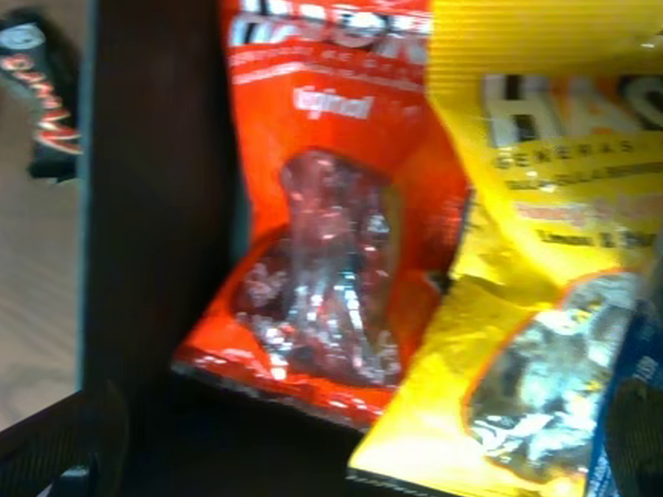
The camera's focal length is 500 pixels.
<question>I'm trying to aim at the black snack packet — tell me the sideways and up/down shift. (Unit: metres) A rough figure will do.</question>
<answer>left: 0.15 m, up: 0.06 m</answer>
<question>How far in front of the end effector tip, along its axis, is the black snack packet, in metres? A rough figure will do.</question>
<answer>approximately 0.15 m</answer>
